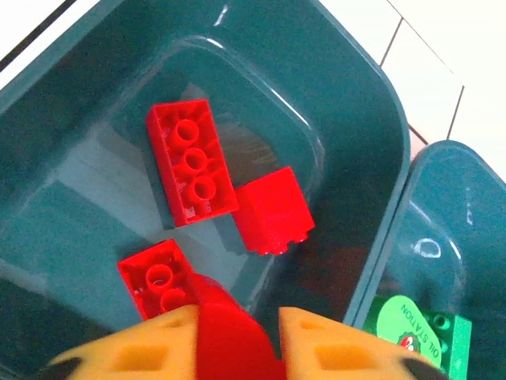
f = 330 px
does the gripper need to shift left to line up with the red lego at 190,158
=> yep
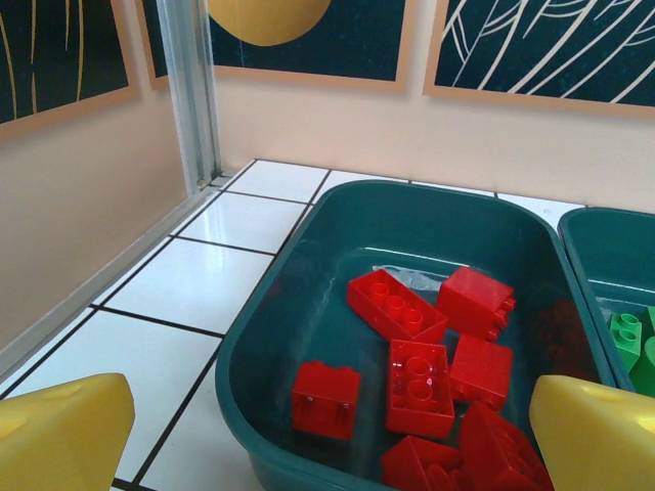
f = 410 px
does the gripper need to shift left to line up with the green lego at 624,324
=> nope
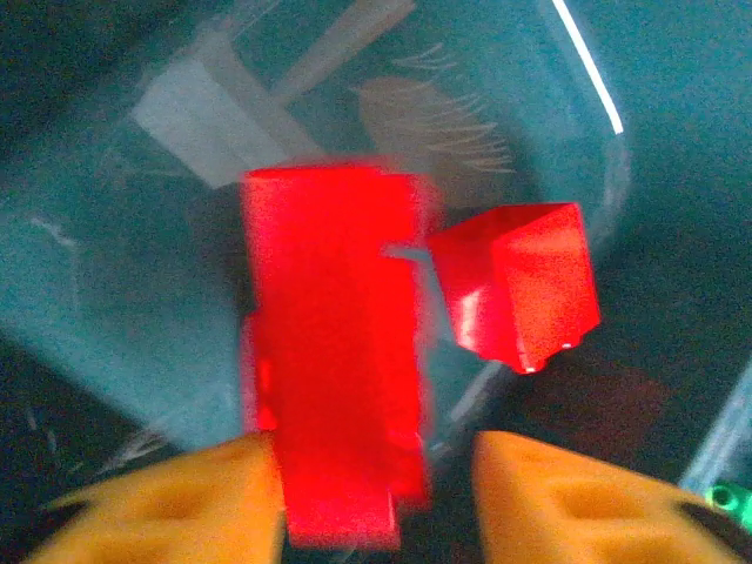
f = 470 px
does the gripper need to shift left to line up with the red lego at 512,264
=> nope
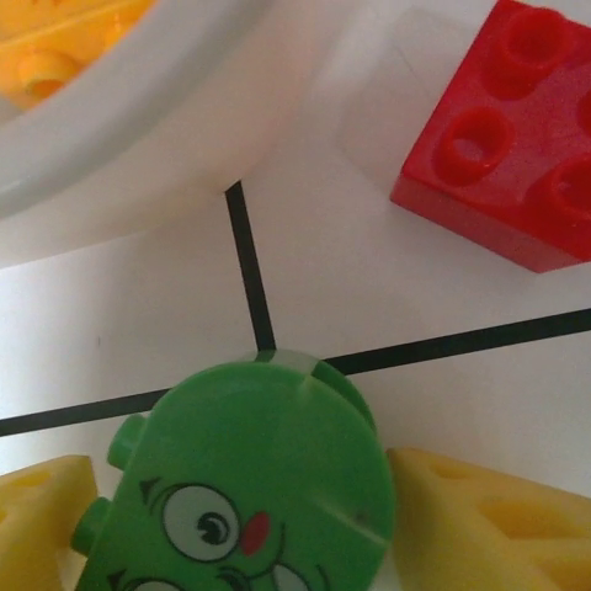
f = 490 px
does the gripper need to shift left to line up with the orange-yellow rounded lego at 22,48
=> yep
